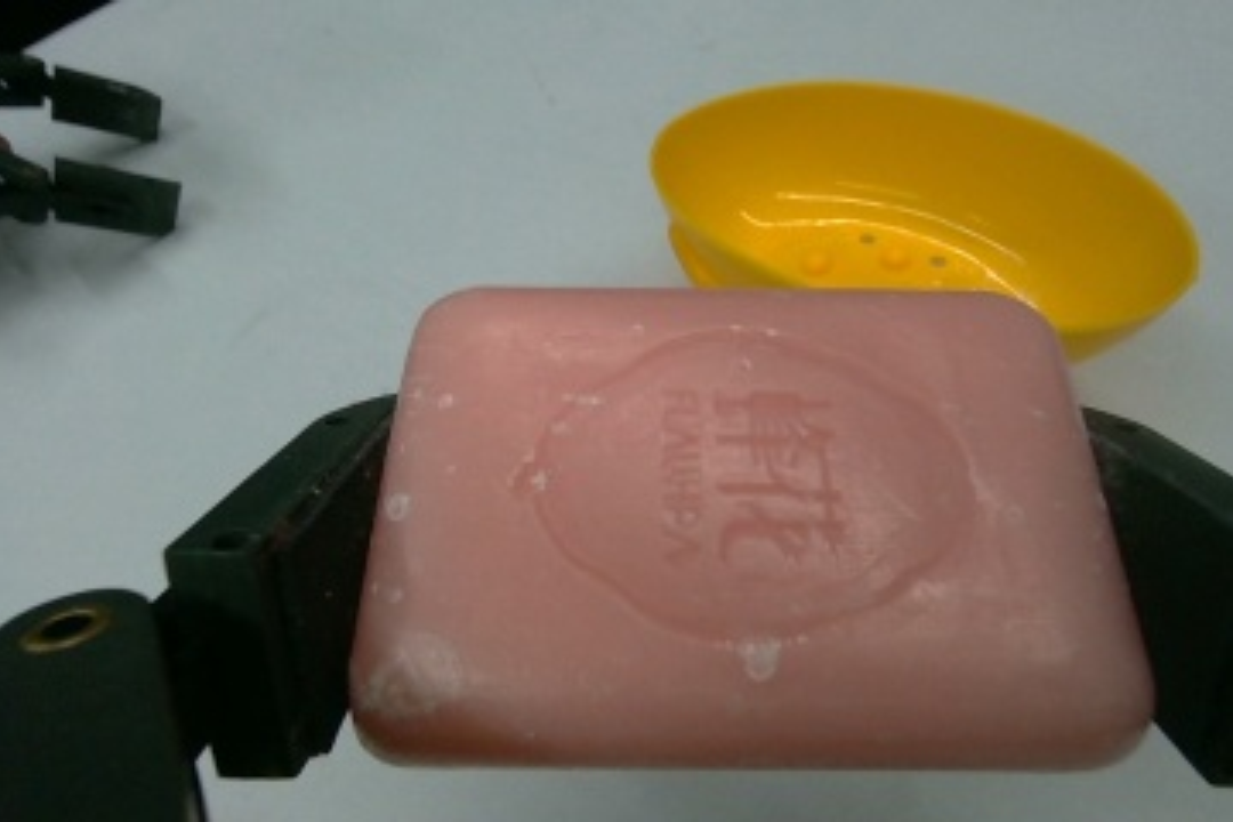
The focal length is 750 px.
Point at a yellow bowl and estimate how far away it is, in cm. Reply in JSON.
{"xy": [840, 183], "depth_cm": 20.9}
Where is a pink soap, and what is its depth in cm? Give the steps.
Position in the image: (744, 549)
Edge pixels: (378, 529), (1107, 529)
Apparent size = 1107 − 378 = 729 px
Real size ≈ 7.4 cm
Distance = focal length × real size ÷ apparent size = 750 × 7.4 ÷ 729 = 7.6 cm
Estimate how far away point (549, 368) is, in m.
0.08
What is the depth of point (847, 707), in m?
0.07
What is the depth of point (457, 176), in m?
0.30
